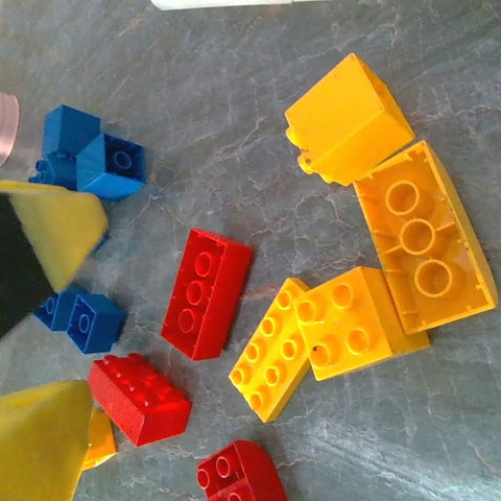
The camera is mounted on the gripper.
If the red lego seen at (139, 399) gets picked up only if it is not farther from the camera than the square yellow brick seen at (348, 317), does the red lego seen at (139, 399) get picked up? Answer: no
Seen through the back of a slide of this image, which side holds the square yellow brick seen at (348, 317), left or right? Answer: left
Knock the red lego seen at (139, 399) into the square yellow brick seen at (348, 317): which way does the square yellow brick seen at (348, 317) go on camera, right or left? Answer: right
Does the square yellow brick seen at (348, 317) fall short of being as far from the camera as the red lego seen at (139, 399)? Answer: yes
